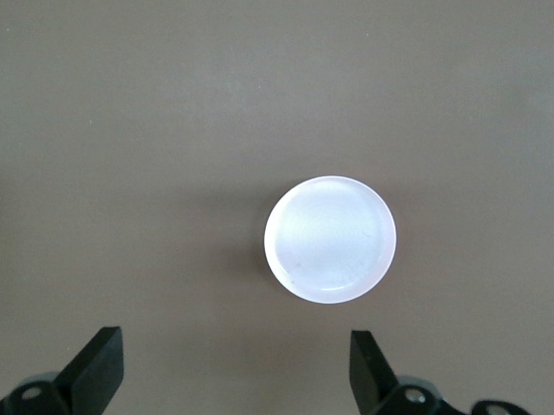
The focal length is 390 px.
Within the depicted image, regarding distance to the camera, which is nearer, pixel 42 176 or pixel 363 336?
pixel 363 336

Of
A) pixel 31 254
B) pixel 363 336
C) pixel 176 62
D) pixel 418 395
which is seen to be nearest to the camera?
pixel 418 395

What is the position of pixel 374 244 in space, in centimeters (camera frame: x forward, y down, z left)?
(56.8, 5.3, -14.1)

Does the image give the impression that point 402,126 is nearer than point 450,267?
Yes

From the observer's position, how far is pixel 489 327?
599 mm

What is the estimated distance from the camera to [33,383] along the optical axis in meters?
0.110

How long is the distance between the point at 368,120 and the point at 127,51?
0.345m

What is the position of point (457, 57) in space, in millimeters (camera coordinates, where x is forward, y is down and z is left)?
(531, -206, -246)

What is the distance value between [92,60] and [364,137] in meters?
0.392

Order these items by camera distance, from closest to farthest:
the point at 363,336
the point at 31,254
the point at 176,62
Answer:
the point at 363,336, the point at 176,62, the point at 31,254

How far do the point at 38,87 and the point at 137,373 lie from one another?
447 mm

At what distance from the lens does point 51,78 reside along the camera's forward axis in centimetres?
52.2

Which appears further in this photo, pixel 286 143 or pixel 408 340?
pixel 408 340

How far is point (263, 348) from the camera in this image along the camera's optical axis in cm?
59.7

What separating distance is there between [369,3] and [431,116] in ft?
0.575

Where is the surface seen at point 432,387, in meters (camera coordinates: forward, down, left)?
(0.613, 0.280, -0.241)

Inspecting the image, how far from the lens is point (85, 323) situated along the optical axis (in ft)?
1.915

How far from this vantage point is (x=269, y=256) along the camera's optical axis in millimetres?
555

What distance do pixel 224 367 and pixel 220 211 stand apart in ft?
0.805

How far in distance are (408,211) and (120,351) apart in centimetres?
48.5

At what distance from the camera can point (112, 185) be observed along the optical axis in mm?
550

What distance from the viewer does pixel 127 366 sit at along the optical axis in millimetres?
597

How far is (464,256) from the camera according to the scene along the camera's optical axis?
0.579 m
